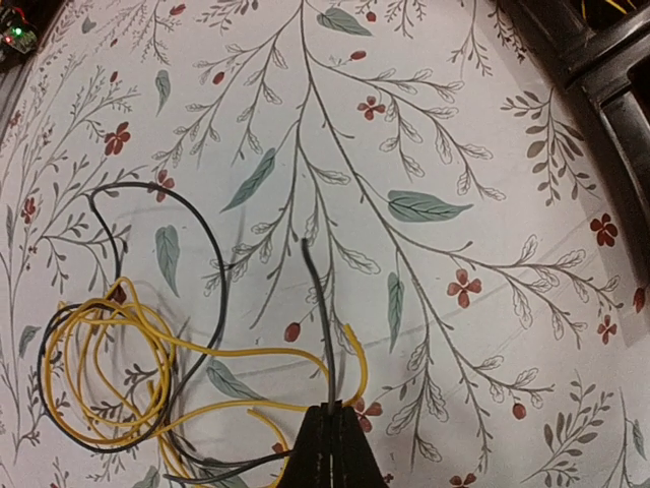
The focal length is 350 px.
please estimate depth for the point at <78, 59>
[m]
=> 0.179 metres, roughly.
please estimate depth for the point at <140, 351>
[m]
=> 0.133 metres, roughly.
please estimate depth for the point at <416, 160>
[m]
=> 0.140 metres, roughly.
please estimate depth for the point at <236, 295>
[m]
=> 0.135 metres, roughly.
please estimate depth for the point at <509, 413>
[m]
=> 0.115 metres, roughly.
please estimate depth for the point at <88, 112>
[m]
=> 0.165 metres, roughly.
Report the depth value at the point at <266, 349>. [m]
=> About 0.129 metres.
